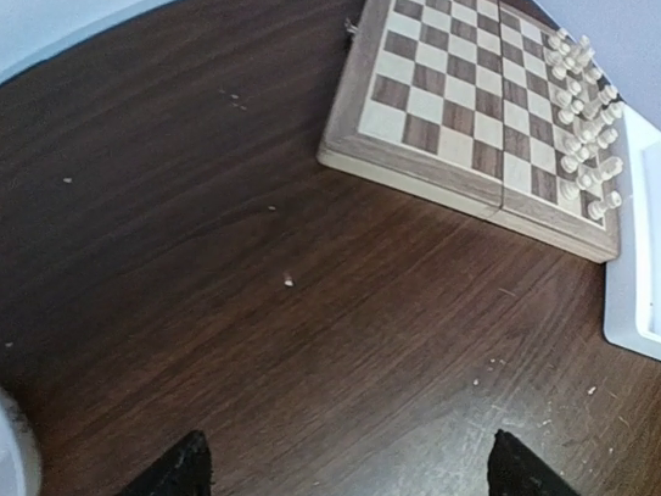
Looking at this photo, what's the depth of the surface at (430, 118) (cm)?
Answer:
30.6cm
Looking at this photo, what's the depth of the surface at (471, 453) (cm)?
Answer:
25.5cm
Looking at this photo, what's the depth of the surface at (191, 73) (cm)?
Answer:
30.4cm
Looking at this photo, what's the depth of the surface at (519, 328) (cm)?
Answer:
29.4cm
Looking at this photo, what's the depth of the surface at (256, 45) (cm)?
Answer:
32.6cm
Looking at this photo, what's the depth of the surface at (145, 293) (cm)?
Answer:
24.5cm
